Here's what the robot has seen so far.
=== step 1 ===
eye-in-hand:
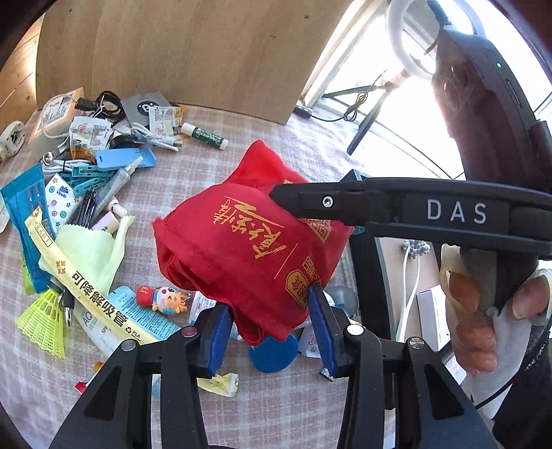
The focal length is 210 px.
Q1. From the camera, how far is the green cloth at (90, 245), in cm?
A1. 13.8

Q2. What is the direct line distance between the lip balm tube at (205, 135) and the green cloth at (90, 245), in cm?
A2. 19.7

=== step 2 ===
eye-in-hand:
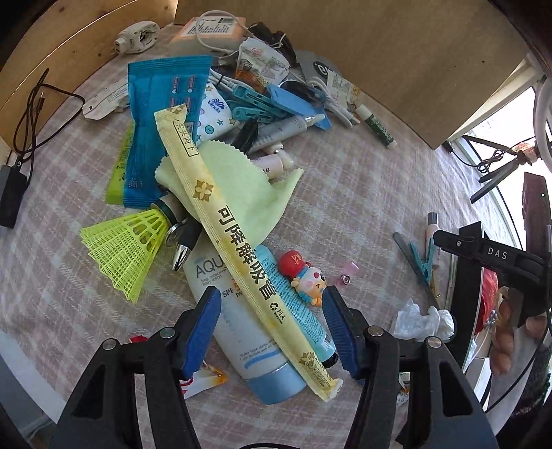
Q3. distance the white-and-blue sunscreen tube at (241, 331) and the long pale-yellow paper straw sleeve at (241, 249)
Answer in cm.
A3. 5.4

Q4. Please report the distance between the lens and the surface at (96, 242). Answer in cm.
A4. 9.0

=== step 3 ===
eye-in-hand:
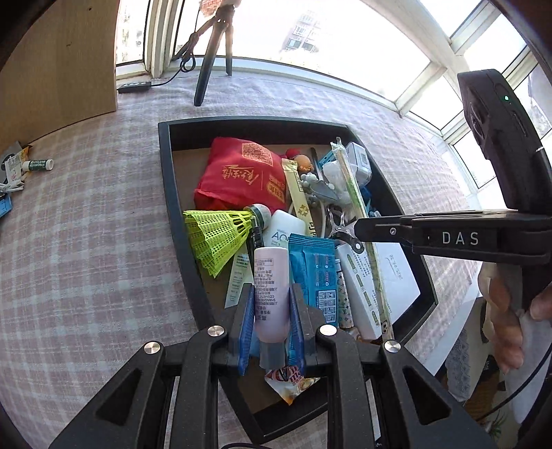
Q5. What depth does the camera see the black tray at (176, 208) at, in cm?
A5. 17.1

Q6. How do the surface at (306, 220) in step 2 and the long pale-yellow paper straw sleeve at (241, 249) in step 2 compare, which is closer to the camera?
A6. long pale-yellow paper straw sleeve at (241, 249) in step 2

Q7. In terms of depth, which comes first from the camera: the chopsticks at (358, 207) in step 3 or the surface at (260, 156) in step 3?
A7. chopsticks at (358, 207) in step 3

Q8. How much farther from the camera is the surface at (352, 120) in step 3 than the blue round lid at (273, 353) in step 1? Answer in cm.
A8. 26.6

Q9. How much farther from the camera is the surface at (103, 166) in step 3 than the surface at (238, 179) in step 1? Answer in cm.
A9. 7.9

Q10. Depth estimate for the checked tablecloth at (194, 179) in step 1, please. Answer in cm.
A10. 24.0

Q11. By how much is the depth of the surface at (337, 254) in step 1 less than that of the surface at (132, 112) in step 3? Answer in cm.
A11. 12.8

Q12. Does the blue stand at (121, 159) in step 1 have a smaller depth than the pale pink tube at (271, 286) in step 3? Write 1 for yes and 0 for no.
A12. 0

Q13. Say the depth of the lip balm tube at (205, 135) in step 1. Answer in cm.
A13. 25.3

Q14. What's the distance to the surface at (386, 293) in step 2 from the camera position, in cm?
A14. 18.5

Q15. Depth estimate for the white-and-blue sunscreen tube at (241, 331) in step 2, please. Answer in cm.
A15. 12.4

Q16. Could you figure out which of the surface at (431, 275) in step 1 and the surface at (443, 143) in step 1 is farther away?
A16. surface at (443, 143) in step 1

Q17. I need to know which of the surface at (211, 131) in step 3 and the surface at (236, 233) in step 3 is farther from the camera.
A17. surface at (211, 131) in step 3

